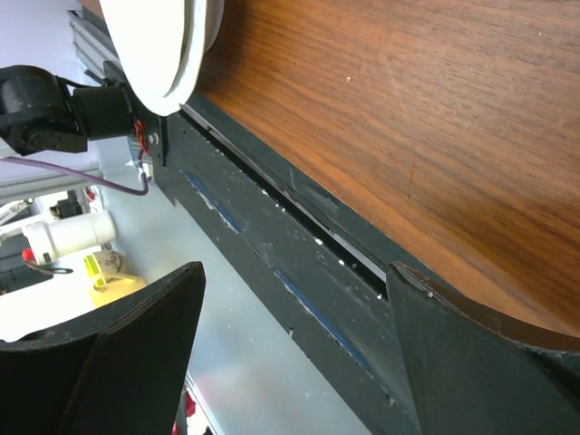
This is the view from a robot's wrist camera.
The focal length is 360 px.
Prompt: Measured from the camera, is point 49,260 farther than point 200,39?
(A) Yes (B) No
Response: (A) Yes

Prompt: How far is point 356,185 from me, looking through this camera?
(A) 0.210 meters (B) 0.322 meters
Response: (A) 0.210 meters

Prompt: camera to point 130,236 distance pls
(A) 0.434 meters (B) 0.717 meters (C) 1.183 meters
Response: (B) 0.717 meters

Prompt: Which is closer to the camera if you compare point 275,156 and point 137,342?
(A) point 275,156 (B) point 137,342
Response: (B) point 137,342

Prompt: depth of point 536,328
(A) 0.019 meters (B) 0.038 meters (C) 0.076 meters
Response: (C) 0.076 meters

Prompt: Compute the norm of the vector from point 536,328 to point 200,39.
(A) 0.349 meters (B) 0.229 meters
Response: (B) 0.229 meters

